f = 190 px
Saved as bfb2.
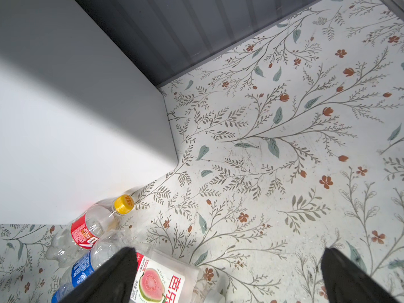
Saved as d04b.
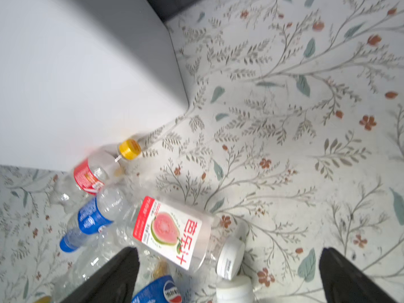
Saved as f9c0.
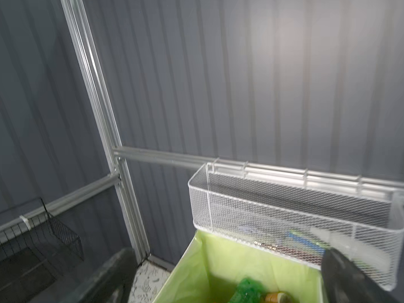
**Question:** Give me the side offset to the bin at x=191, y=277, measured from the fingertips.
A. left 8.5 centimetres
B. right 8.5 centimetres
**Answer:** A

